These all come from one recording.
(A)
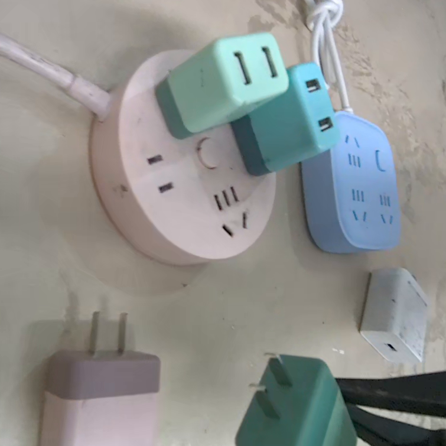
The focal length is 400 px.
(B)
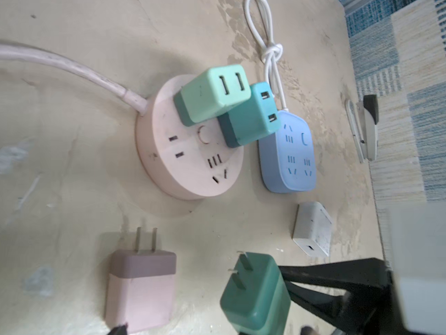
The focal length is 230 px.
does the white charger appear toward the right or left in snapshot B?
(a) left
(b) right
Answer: b
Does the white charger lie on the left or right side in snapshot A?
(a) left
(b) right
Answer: b
